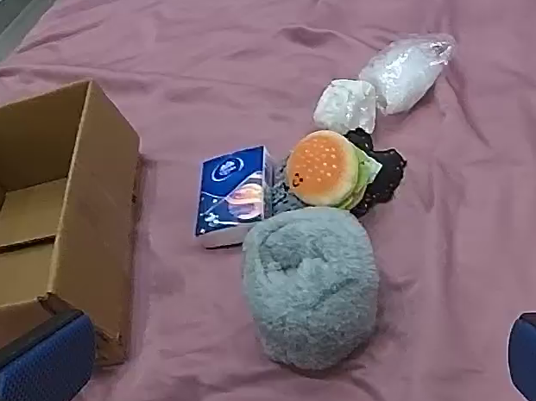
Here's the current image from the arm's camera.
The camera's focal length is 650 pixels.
Give the 3D coordinates of the fluffy grey-blue roll relative to the camera origin, in centimetres, with the axis convention x right, y down, z forward.
=> (0.5, 5.8, 36.3)
